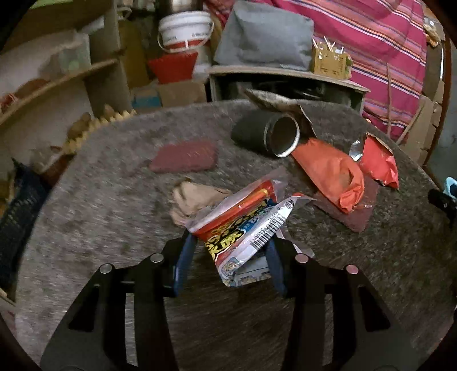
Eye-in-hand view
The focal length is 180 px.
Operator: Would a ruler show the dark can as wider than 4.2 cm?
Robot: Yes.
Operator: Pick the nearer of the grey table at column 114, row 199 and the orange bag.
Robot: The orange bag, I think.
